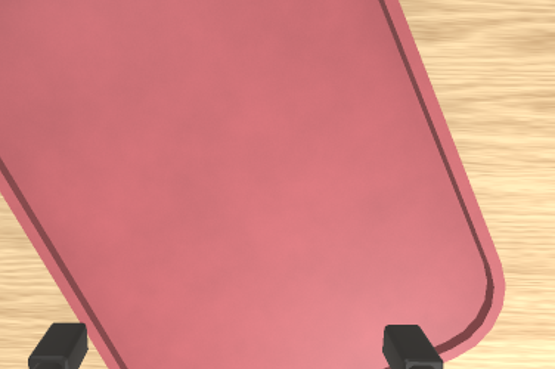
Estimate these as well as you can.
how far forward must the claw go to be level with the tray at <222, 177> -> Roughly 20.9 centimeters ahead of the tips.
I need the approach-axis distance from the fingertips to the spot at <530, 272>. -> Approximately 21.2 centimeters.
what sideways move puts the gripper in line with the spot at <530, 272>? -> 17.5 centimeters right, approximately.
